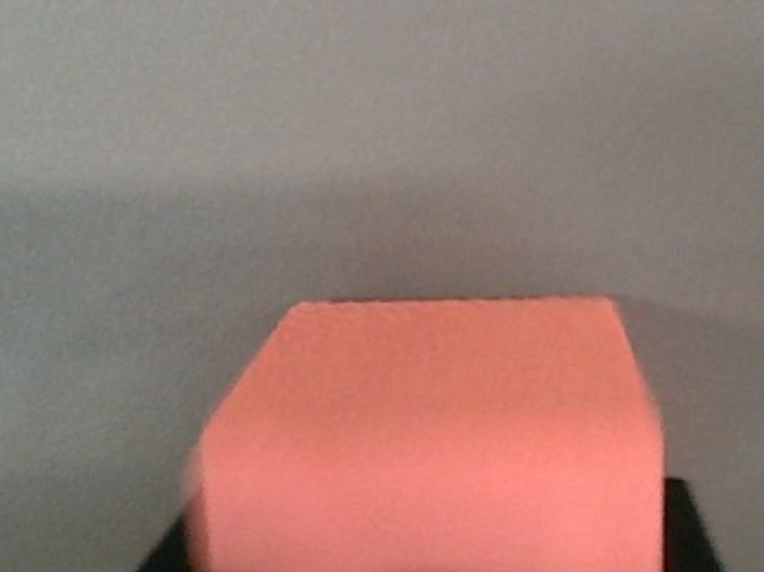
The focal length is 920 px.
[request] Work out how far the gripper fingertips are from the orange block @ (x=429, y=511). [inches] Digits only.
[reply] 2.1
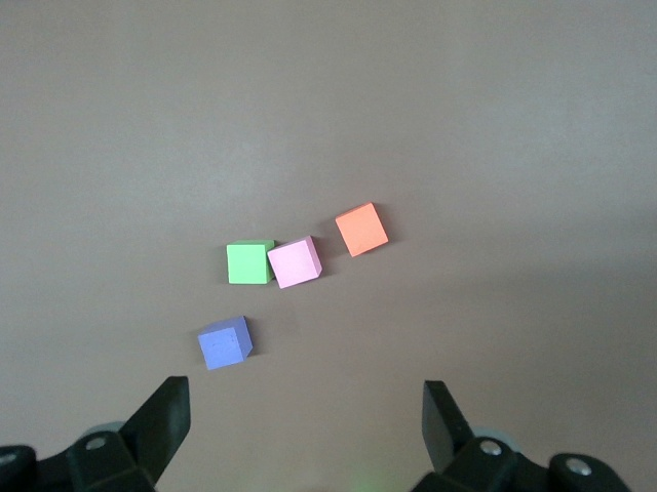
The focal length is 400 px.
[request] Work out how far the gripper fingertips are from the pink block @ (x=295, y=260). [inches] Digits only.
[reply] 17.7
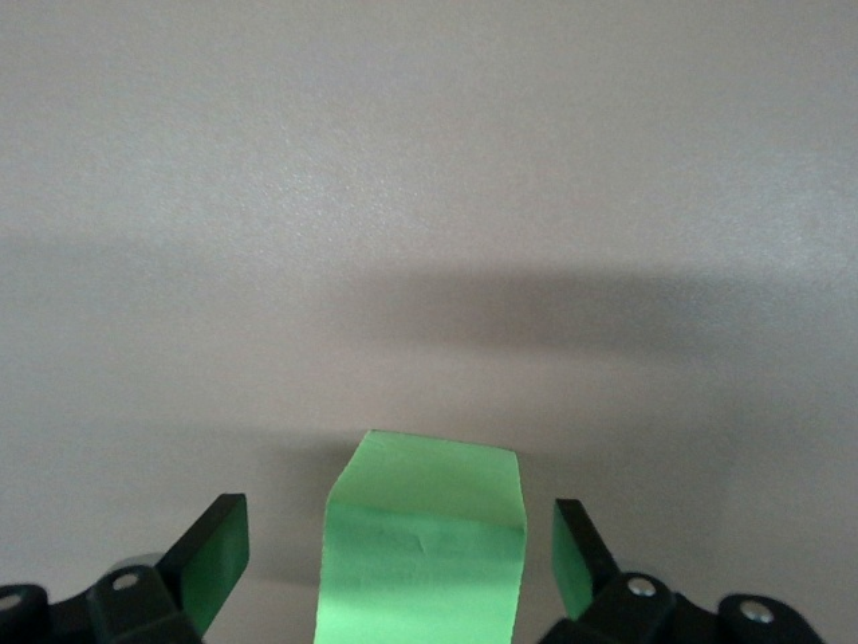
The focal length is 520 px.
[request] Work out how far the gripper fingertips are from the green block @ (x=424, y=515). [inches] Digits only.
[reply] 0.5
